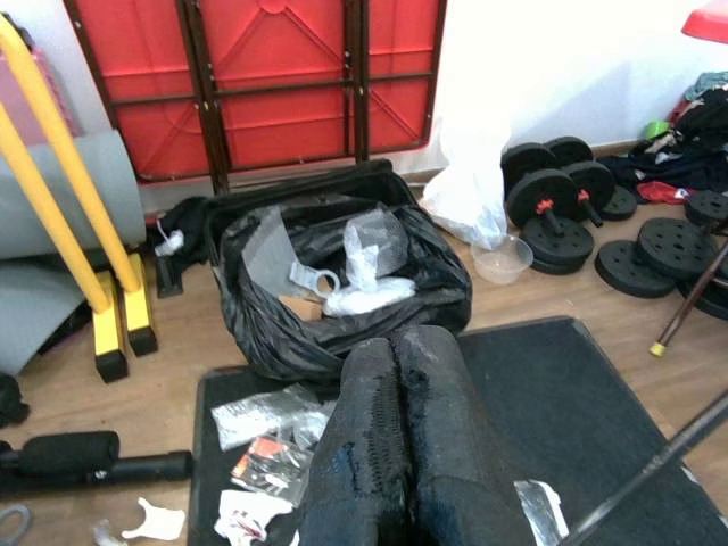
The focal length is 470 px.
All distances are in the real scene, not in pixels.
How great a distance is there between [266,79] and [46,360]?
2.626ft

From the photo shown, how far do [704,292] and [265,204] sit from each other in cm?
107.9

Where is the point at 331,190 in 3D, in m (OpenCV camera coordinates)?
(-0.079, -0.174, 1.015)

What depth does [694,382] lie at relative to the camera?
39.25 inches

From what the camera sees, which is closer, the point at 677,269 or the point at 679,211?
the point at 677,269

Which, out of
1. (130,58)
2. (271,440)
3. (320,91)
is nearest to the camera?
(271,440)

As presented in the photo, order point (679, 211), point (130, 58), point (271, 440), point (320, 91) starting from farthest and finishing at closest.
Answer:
point (679, 211) > point (320, 91) > point (130, 58) > point (271, 440)

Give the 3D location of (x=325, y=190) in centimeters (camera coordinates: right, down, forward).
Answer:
(-9.2, -17.4, 101.1)

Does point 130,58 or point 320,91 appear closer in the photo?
point 130,58

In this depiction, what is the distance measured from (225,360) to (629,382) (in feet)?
2.884

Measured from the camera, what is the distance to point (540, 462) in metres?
0.849

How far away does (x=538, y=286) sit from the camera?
120.6cm

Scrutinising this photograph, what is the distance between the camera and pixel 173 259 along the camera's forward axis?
1.193 metres

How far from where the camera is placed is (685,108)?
1.588 m

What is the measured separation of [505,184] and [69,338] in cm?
121.0

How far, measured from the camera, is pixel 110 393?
94.2cm

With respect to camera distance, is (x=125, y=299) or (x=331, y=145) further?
(x=331, y=145)

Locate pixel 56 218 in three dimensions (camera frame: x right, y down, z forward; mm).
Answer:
(-601, -98, 884)

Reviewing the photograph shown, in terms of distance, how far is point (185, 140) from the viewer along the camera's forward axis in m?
1.116

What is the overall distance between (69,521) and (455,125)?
4.125 ft

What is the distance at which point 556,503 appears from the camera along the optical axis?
0.741 metres

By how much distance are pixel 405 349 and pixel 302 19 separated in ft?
3.627

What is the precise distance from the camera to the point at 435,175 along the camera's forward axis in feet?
4.745
